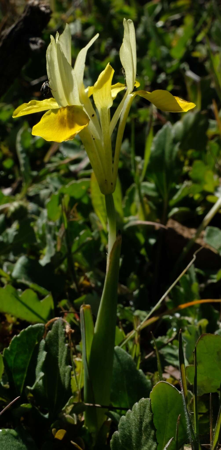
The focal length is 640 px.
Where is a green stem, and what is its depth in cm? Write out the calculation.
Pixel: (104, 331)
Endpoints: (95, 435), (111, 195)
Span in pixels = √((111 − 95)² + (435 − 195)²) = 241 px
True span ≈ 7.9 cm
Depth = focal length × true span ÷ span in pixels = 640 × 7.9 ÷ 241 = 21.0 cm
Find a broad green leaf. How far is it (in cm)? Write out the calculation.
Pixel: (56, 369)
Endpoints: (56, 320), (56, 413)
Span in pixels = 413 − 320 = 93 px
True span ≈ 3.3 cm
Depth = focal length × true span ÷ span in pixels = 640 × 3.3 ÷ 93 = 22.7 cm
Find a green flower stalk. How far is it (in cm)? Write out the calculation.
Pixel: (101, 154)
Endpoints: (92, 41), (95, 434)
Span in pixels = √((95 − 92)² + (434 − 41)²) = 393 px
True span ≈ 12.8 cm
Depth = focal length × true span ÷ span in pixels = 640 × 12.8 ÷ 393 = 20.8 cm
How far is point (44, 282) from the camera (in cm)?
29.3
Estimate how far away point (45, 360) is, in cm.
23.0
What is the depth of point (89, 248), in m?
0.307
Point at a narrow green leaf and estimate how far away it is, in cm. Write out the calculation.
Pixel: (87, 349)
Endpoints: (86, 304), (88, 401)
Span in pixels = √((88 − 86)² + (401 − 304)²) = 97 px
True span ≈ 3.3 cm
Depth = focal length × true span ÷ span in pixels = 640 × 3.3 ÷ 97 = 21.8 cm
